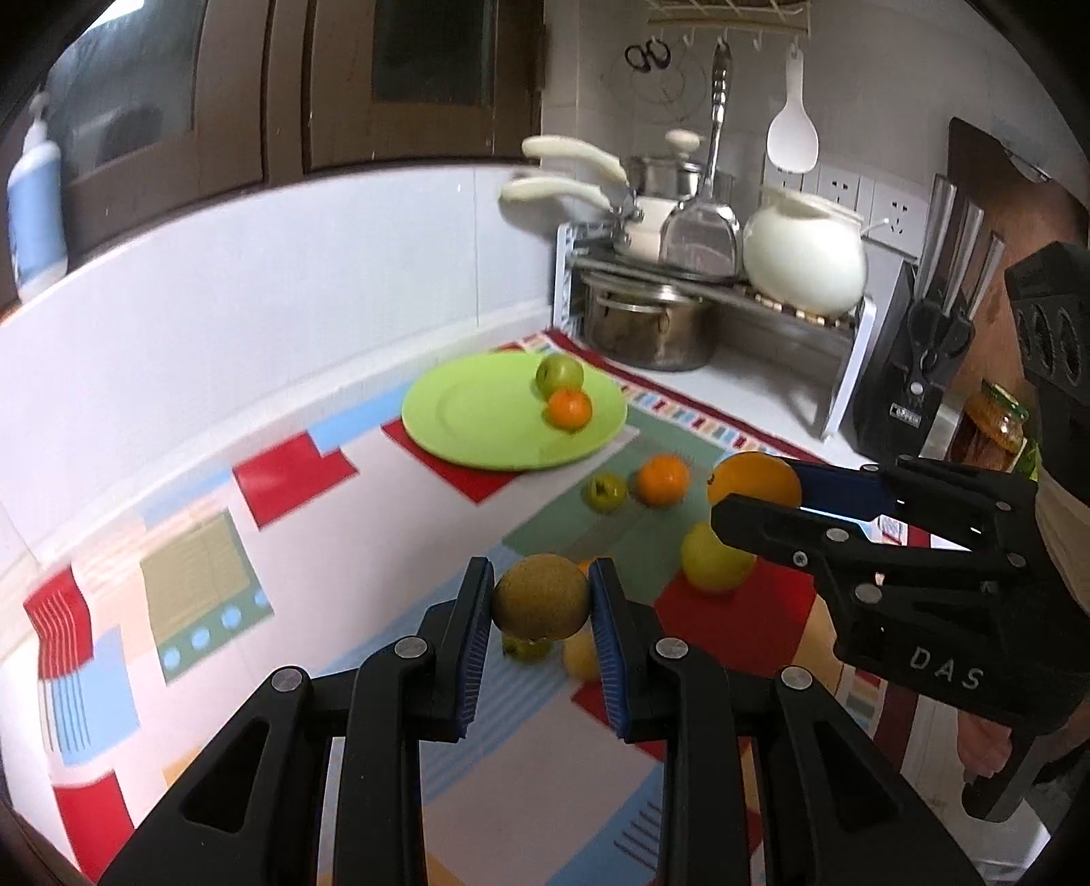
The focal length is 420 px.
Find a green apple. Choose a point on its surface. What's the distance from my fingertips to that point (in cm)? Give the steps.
Where the fingertips would meet: at (539, 571), depth ≈ 13.1 cm
Green apple: at (558, 370), depth ≈ 41.2 cm
Ahead = object depth - fingertip depth = 41.2 - 13.1 = 28.1 cm
Right of the fingertips ≈ 1.8 cm
Down from the fingertips ≈ -12.6 cm
Distance = sqrt(ahead^2 + right^2 + down^2) = sqrt(28.1^2 + 1.8^2 + (-12.6)^2) = 30.8 cm
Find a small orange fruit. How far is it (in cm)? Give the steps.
Pixel: (569, 410)
Opposite edges: (546, 409), (592, 409)
Size in pixels = 592 - 546 = 46 px
Physical size ≈ 4.3 cm
Distance = focal length * physical size / size in pixels = 420 * 4.3 / 46 = 39.3 cm
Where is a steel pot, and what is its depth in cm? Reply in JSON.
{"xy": [641, 324], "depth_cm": 48.2}
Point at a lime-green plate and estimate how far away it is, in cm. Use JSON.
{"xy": [475, 410], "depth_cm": 42.2}
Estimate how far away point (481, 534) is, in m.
0.30
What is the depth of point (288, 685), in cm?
6.3
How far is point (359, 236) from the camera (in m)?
0.34
